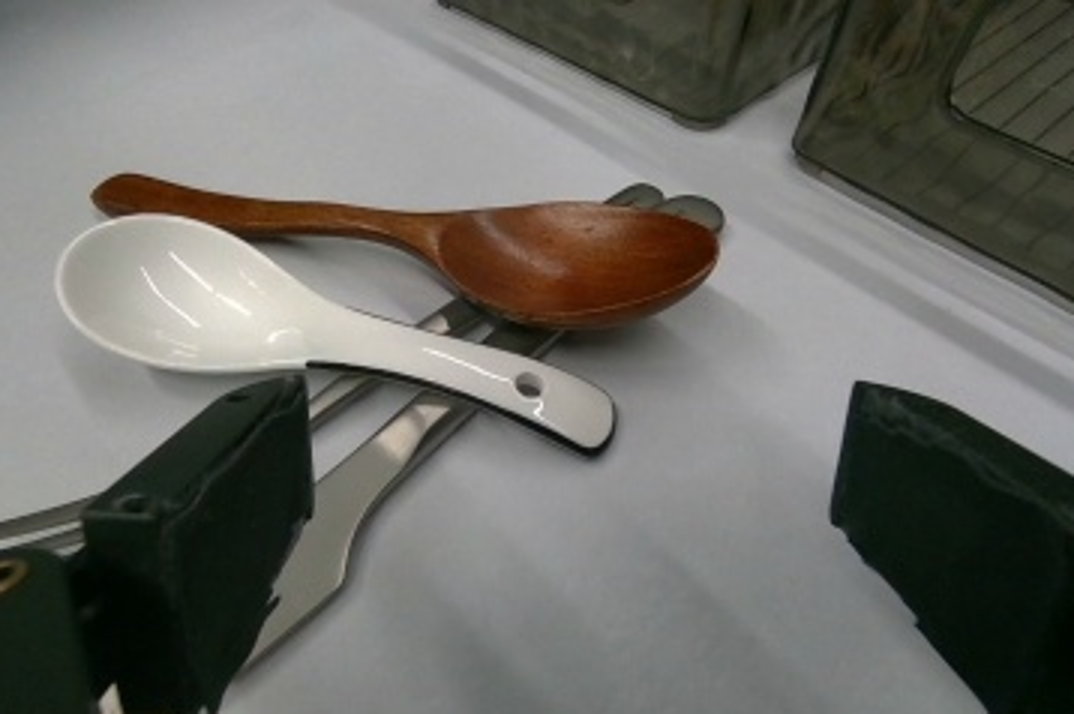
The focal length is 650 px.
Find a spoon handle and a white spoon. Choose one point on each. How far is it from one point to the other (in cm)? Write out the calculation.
Spoon handle: at (130, 193), depth ≈ 19.6 cm
White spoon: at (172, 292), depth ≈ 15.9 cm
Offset across the image ≈ 4.7 cm
Depth offset = 19.6 - 15.9 = 3.7 cm
Straight-line distance = sqrt(offset across the image^2 + depth offset^2) = sqrt(4.7^2 + 3.7^2) = 6.0 cm
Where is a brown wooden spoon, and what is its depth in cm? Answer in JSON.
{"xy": [571, 265], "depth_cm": 15.0}
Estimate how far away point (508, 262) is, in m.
0.15
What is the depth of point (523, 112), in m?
0.23
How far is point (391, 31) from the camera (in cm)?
26.8
